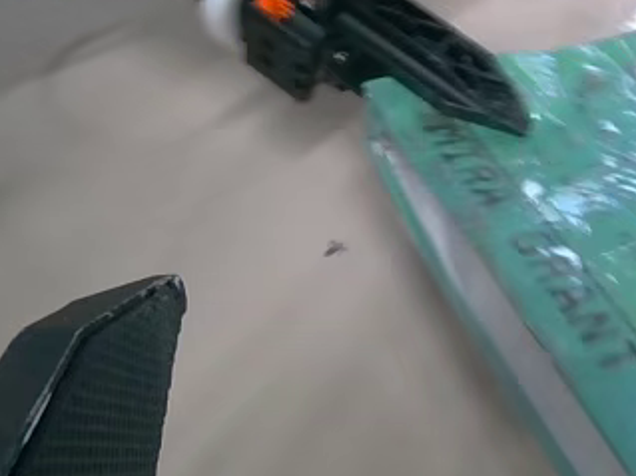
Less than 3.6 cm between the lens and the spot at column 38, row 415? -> nope
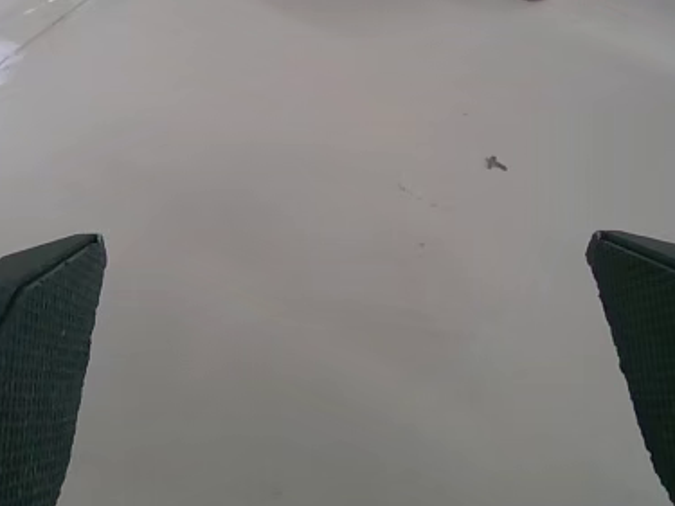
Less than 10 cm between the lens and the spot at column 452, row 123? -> nope
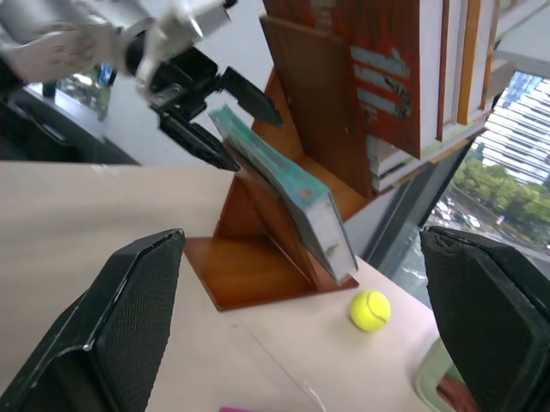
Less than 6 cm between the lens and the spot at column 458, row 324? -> nope
